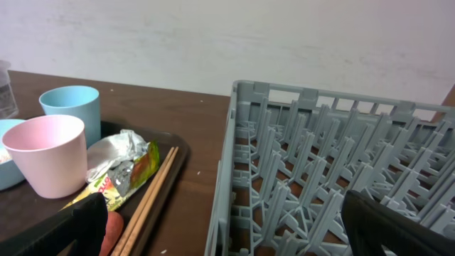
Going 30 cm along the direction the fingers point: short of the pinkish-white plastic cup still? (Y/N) N
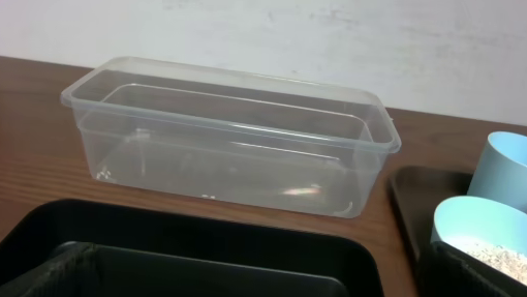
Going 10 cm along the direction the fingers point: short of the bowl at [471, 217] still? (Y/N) Y
